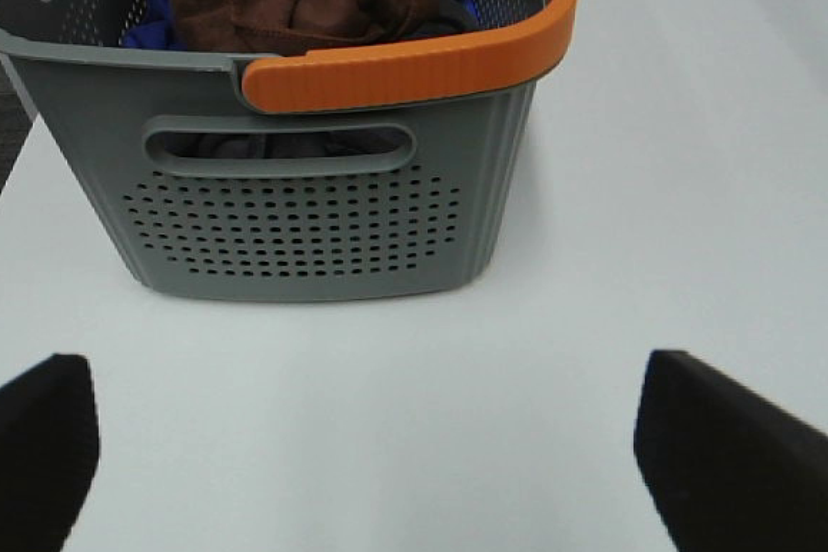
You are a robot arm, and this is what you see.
The grey basket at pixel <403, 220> or the blue cloth at pixel <156, 33>: which one is nearer the fingertips? Answer: It would be the grey basket.
